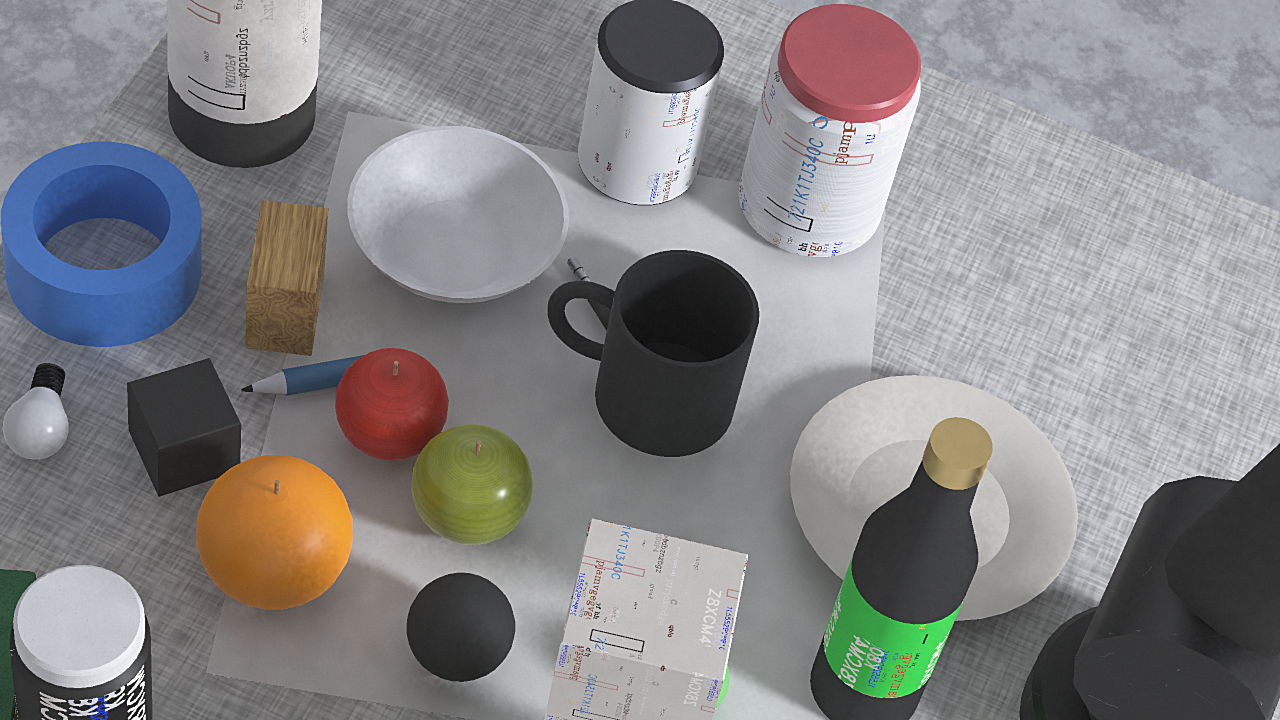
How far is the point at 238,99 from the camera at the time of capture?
1.581 metres

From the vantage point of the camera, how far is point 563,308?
1.535 meters

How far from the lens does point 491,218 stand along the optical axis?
1.626 m

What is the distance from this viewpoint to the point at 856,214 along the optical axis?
1.614 meters

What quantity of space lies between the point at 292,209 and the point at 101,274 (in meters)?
0.112

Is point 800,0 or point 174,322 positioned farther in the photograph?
point 800,0

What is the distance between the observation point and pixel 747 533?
1.523 m

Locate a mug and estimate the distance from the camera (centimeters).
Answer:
(676, 326), 157.6 centimeters

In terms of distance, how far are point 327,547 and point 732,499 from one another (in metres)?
0.246

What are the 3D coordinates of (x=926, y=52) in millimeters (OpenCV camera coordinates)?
(303, -326, 2903)

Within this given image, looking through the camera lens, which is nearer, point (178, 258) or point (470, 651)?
point (470, 651)

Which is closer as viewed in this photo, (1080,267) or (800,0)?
(1080,267)

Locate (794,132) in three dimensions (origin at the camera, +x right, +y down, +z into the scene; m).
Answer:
(0.088, -0.130, 1.564)

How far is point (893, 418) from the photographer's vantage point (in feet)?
5.153

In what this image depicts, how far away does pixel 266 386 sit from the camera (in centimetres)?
152.6

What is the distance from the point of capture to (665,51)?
62.19 inches

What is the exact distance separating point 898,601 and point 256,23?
49.3 centimetres

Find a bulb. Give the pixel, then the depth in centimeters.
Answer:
(38, 416), 146.7 centimeters

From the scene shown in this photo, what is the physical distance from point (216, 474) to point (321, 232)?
149 mm
